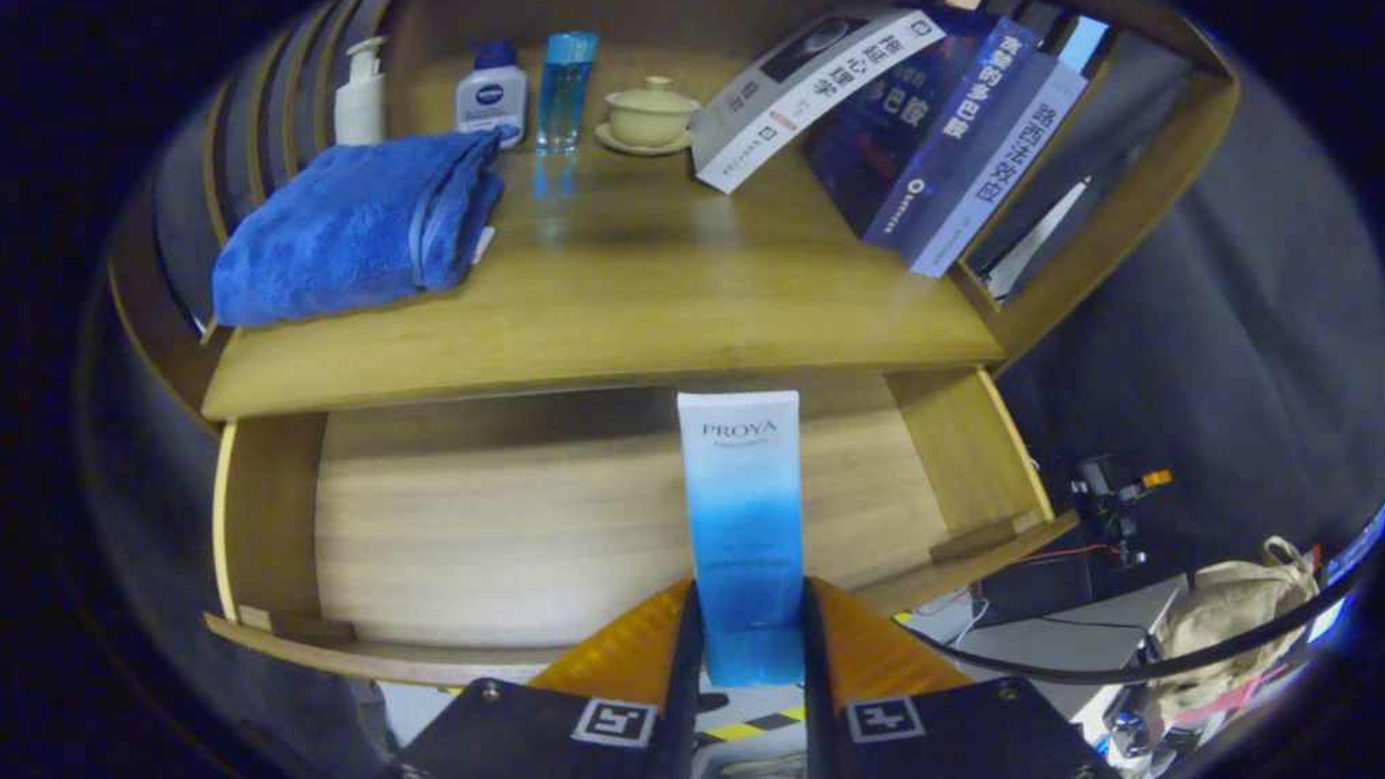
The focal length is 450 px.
1. is a 1 centimeter opening between the fingers wide enough for the tube? Return JSON.
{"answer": false}
2. Which way, closer to the camera or farther from it, must the drawer at (449, 529) be carried to arrive at the tube? Return JSON.
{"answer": "closer"}
3. If the tube stays put, which way does the drawer at (449, 529) go to reach it, right or left? Return JSON.
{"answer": "right"}
